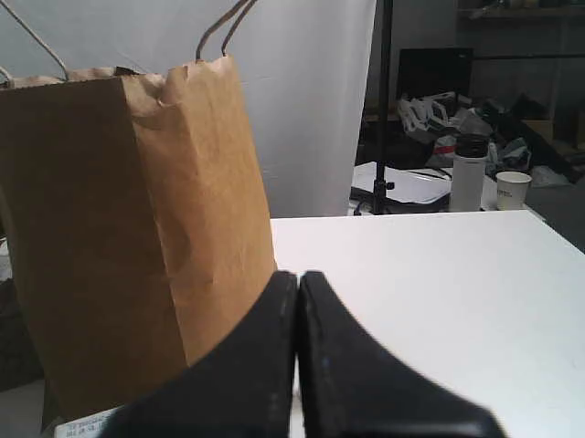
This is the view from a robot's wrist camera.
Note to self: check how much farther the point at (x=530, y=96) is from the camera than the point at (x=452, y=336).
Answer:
Approximately 313.2 centimeters.
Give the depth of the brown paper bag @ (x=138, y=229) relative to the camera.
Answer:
Approximately 25.6 centimeters.
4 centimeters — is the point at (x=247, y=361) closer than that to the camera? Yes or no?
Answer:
No.
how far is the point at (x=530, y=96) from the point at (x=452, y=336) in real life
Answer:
Approximately 370.2 centimeters.
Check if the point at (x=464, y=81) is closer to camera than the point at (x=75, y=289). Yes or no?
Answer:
No.
